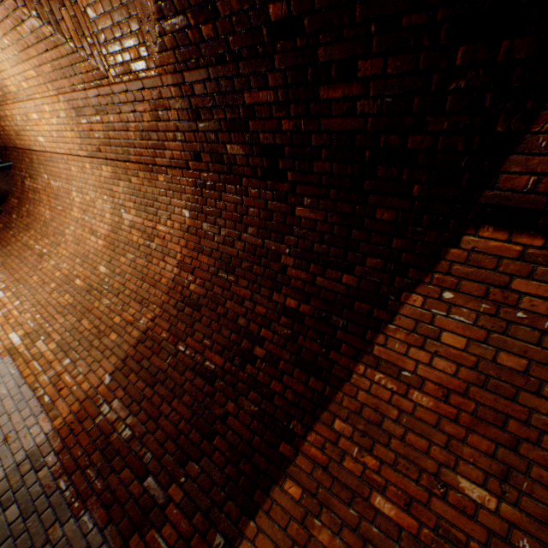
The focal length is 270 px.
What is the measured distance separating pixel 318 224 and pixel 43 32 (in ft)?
12.1

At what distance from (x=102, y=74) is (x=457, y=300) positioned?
410 cm

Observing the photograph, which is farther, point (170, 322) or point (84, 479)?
point (170, 322)

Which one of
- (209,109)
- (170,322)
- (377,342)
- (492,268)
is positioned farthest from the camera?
(170,322)

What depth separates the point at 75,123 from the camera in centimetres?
388

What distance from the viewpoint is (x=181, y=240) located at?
3482 mm

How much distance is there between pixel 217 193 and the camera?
9.69ft

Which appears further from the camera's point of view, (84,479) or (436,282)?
(84,479)

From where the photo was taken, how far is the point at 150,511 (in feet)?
7.08

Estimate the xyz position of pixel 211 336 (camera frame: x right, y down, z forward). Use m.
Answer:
(-0.68, 0.68, 2.97)

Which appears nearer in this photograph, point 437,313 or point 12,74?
point 437,313

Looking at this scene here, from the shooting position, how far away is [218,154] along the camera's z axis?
2.52 m

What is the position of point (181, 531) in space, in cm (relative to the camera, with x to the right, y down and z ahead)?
(-69, 191, 204)

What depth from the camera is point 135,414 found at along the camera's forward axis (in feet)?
9.08

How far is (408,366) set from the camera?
199cm

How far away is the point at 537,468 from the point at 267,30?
310cm

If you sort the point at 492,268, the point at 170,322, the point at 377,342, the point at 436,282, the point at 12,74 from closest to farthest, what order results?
the point at 492,268 → the point at 436,282 → the point at 377,342 → the point at 170,322 → the point at 12,74

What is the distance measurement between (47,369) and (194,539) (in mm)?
2791

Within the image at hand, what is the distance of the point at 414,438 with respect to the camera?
1892mm

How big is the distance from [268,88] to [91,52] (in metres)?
2.42

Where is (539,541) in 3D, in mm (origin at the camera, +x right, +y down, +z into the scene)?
(1458, 1468, 1503)

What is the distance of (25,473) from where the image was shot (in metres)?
2.54

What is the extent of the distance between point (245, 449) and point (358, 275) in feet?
5.69
